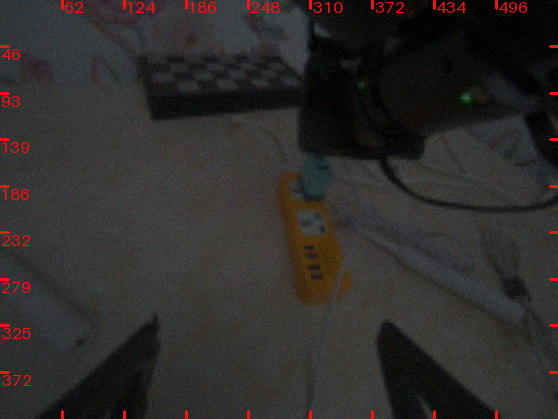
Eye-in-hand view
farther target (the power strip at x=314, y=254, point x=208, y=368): the power strip at x=314, y=254
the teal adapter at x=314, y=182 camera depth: 10.9 inches
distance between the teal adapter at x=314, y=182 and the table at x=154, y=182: 8.4 inches
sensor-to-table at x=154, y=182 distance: 12.1 inches
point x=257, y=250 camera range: 10.9 inches
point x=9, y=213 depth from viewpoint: 9.6 inches
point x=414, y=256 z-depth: 11.5 inches
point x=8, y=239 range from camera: 9.0 inches
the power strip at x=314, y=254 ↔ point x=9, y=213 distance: 13.2 inches
